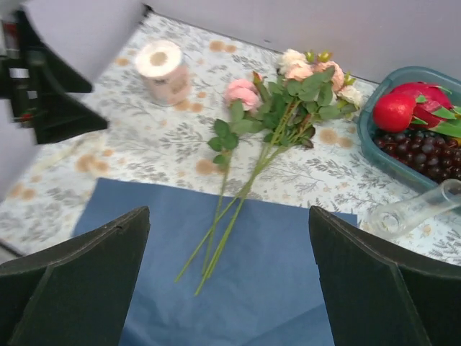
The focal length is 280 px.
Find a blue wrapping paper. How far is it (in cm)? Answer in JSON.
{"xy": [261, 298], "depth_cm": 52.5}
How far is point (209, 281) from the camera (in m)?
0.542
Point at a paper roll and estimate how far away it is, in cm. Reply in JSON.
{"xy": [160, 64], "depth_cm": 61.7}
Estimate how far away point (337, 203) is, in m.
0.585
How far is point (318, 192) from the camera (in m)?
0.596
